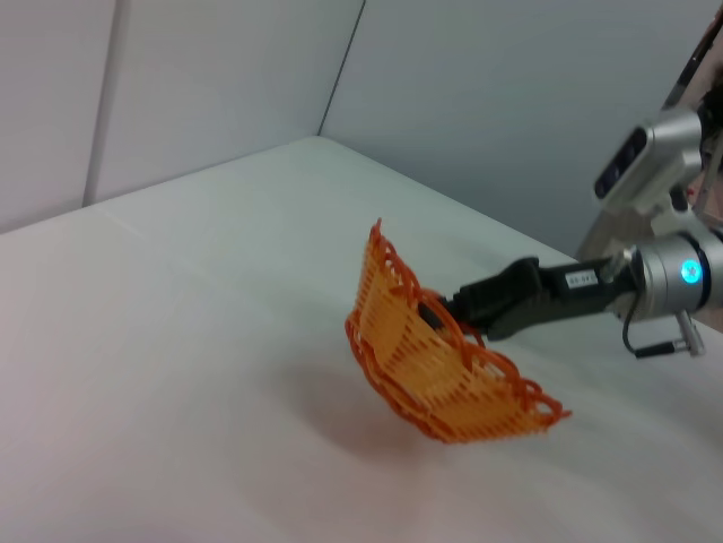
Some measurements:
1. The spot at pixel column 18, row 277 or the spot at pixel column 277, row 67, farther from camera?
the spot at pixel column 277, row 67
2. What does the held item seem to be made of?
Woven plastic, by the look of it
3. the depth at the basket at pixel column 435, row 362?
13.5 in
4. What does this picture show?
A robot arm with a black gripper holds a tilted orange woven basket above a white surface, with pale panels behind it.
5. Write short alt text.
Robot gripper holding an orange basket over a white table.
